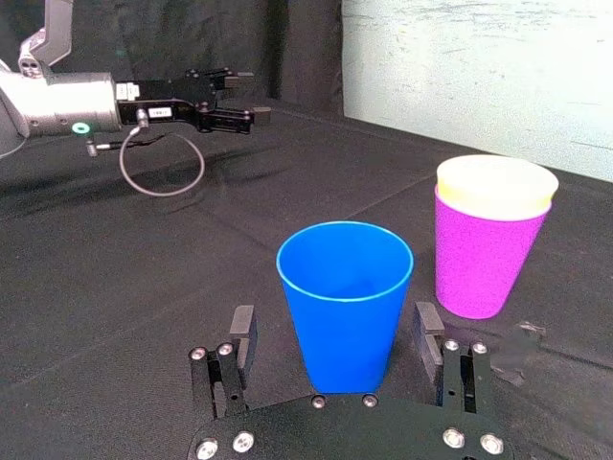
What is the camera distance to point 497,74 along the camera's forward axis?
27.71 inches

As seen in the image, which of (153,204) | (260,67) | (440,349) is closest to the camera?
(440,349)

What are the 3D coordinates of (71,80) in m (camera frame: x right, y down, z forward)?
(-0.217, -0.142, 0.340)

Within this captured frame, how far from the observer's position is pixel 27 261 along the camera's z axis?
1.109ft

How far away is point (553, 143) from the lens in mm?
671

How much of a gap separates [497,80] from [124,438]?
79.2 cm

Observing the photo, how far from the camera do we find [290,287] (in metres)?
0.161

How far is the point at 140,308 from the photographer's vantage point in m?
0.277

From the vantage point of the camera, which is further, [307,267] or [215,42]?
[215,42]

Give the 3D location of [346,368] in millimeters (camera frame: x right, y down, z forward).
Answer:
(17, 64, 181)

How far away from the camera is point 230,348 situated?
0.158 metres

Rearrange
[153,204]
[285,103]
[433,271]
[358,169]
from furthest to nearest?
[285,103] → [358,169] → [153,204] → [433,271]

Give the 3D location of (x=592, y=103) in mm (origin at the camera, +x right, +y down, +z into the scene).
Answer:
(455, -215, 603)

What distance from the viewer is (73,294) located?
0.293m

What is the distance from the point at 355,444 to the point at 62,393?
193mm

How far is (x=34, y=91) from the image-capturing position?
0.327m

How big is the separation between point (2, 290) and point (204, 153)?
12.42 inches

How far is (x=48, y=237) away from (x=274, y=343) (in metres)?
0.279

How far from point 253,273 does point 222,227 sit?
8.5 cm

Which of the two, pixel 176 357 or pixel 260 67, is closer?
pixel 176 357

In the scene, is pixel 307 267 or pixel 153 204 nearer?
pixel 307 267

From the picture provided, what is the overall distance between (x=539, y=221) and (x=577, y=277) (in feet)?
0.363

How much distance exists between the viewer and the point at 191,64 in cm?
78.2
